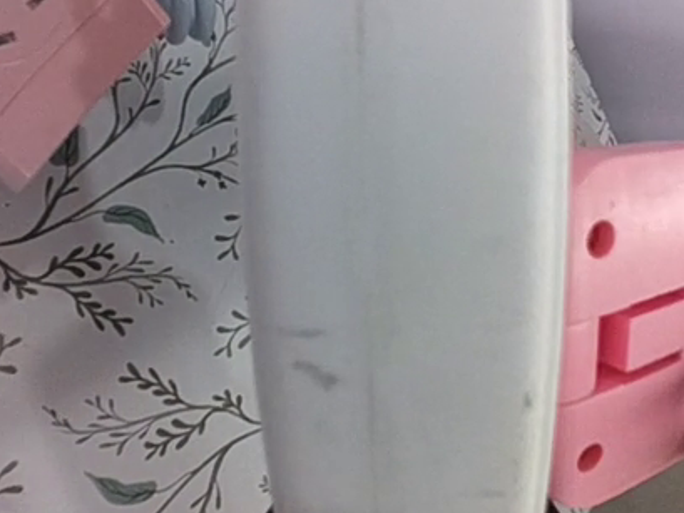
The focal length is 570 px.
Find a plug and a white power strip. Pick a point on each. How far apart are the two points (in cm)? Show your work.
Plug: pixel (12, 15), depth ≈ 11.2 cm
White power strip: pixel (403, 27), depth ≈ 4.7 cm
Gap in the image plane ≈ 10.3 cm
Depth gap = 11.2 - 4.7 = 6.5 cm
Distance = sqrt(gap in the image plane^2 + depth gap^2) = sqrt(10.3^2 + 6.5^2) = 12.2 cm
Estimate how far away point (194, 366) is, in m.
0.211
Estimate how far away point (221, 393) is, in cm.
21.6
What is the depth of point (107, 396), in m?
0.180
